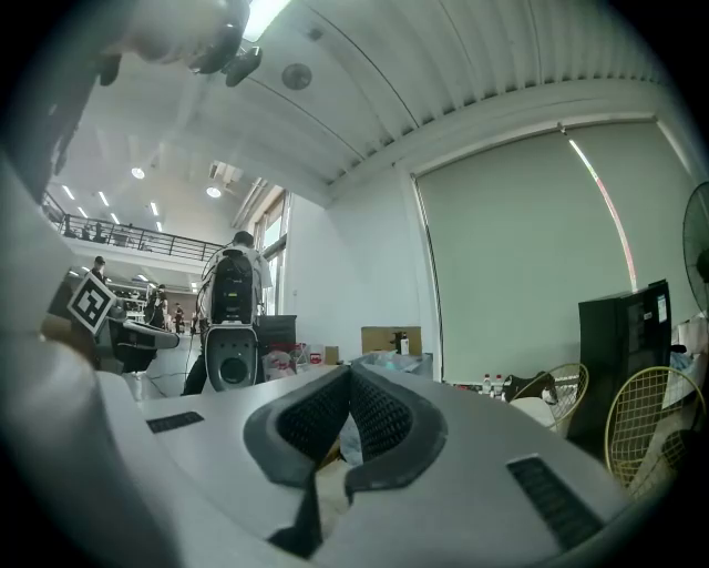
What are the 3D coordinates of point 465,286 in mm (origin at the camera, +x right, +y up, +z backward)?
(940, -57, -1218)

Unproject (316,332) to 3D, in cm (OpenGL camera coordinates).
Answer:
(-46.6, -69.1, -212.4)

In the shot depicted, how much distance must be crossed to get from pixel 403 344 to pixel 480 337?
0.63 metres

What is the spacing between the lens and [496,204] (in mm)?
1084

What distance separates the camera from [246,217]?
225.52 inches

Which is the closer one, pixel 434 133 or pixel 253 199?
pixel 434 133

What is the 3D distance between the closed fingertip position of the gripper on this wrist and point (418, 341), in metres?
1.32

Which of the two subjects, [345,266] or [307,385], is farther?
[345,266]

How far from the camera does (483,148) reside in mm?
1120

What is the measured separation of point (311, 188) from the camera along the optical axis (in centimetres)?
199.5

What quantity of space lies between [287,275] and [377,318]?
6.427 ft

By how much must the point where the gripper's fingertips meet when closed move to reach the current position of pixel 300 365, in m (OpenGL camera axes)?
(-0.510, -0.818, -1.446)

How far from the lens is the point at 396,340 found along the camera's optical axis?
1.25 m

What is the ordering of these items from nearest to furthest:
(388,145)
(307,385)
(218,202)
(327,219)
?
1. (307,385)
2. (388,145)
3. (327,219)
4. (218,202)

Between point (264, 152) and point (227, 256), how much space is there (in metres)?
1.46

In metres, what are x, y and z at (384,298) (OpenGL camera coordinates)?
(0.311, -0.178, -1.533)

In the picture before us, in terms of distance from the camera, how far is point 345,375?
0.10 m

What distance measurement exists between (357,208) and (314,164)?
2.652 feet

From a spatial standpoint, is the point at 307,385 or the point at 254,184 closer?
the point at 307,385

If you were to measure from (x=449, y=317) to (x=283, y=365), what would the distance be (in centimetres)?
148.3

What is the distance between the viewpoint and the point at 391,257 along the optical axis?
154.6 cm

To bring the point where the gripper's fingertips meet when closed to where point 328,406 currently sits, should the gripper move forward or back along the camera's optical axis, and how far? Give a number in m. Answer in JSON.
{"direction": "back", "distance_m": 0.024}

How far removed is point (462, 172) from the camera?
1.29 meters

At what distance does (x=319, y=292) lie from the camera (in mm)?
2183

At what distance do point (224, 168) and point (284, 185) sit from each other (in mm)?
4089

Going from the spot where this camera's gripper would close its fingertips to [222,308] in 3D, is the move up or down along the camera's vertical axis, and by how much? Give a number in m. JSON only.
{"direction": "down", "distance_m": 0.131}

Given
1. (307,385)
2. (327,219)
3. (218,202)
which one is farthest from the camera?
(218,202)
